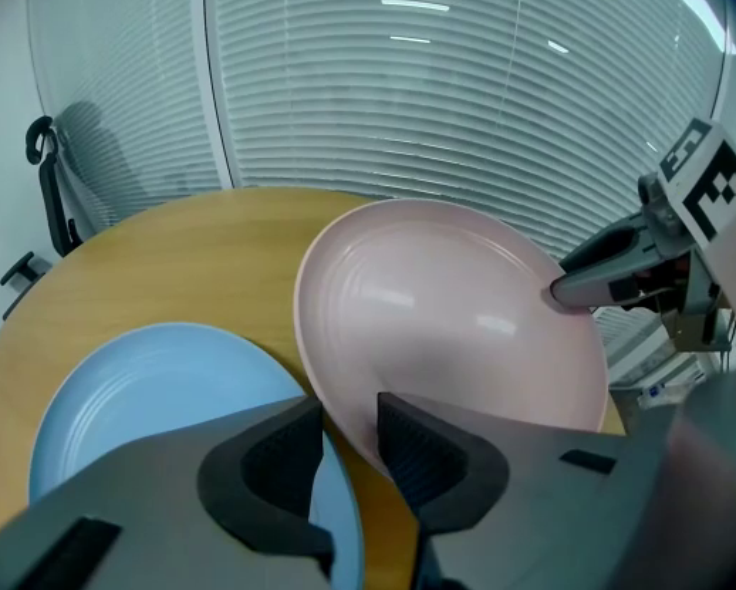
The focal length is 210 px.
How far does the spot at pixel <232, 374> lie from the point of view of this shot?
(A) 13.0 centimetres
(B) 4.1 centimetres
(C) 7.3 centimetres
A
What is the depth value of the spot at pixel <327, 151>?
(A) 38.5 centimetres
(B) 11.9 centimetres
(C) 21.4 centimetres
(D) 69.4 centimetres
A
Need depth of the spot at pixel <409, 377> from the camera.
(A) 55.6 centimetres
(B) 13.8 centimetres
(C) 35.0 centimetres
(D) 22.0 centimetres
B
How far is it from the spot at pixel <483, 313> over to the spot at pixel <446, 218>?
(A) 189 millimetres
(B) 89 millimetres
B
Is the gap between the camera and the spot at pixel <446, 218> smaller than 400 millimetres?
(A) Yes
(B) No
A
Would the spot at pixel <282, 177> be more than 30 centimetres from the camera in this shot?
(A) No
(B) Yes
B
